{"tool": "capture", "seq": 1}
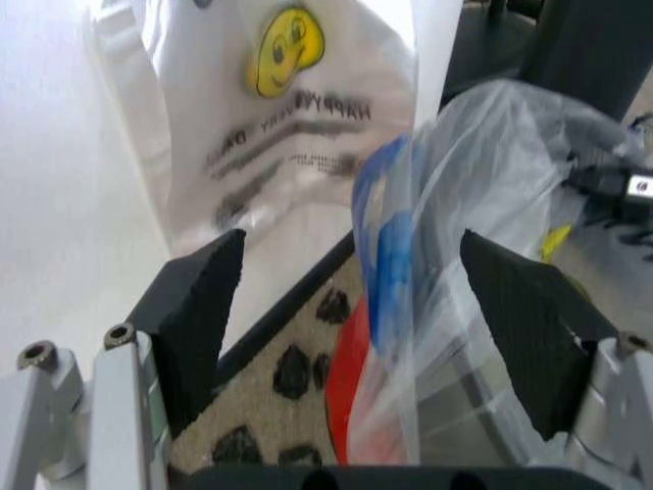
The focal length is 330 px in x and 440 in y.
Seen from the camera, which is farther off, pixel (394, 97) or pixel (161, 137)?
pixel (394, 97)
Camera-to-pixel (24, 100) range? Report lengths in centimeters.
about 21.5 centimetres
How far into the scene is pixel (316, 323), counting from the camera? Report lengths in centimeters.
about 60.4 centimetres
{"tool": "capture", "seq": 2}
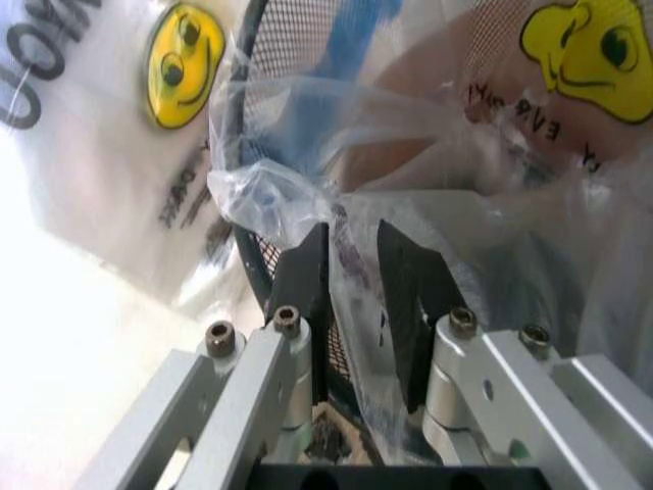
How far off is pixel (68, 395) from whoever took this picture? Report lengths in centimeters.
about 32.1 centimetres
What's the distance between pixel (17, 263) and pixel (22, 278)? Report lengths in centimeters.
about 1.1 centimetres
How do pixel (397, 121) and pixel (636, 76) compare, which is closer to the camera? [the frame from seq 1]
pixel (397, 121)
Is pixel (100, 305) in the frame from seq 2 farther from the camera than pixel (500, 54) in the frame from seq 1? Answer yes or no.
no
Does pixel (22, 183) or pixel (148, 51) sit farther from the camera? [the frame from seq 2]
pixel (148, 51)
